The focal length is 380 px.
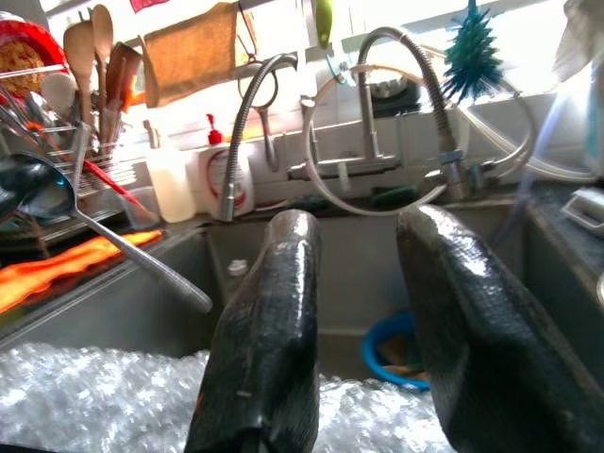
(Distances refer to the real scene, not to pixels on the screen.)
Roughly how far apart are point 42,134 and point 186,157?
237 millimetres

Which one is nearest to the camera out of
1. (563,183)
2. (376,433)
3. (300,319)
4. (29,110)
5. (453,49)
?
(300,319)

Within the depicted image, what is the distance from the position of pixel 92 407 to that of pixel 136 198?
0.590 metres

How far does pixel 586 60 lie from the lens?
43.6cm

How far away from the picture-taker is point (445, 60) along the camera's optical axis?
0.389 metres

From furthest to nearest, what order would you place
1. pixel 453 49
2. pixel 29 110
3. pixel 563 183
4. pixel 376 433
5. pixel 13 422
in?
pixel 29 110 → pixel 563 183 → pixel 453 49 → pixel 13 422 → pixel 376 433

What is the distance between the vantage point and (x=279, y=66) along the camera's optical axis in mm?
594

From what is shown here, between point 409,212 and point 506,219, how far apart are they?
480mm

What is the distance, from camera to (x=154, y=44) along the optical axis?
0.686 m

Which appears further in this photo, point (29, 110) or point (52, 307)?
point (29, 110)

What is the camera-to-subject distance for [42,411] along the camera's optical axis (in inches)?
8.00

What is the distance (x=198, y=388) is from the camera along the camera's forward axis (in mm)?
197

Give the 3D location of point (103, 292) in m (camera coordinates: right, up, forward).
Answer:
(-0.260, -0.091, 0.495)

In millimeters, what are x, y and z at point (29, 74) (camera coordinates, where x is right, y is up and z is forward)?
(-450, 247, 623)

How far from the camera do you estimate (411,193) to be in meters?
0.551

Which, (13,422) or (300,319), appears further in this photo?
(13,422)

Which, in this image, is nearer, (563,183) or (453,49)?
(453,49)

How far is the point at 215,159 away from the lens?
661 millimetres

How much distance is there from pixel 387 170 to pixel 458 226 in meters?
0.503

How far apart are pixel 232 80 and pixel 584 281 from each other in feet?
1.950

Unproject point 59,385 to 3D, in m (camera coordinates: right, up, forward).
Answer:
(-0.143, -0.096, 0.223)

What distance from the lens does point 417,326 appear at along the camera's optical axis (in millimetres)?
84

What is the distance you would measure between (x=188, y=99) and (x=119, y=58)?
0.139 meters
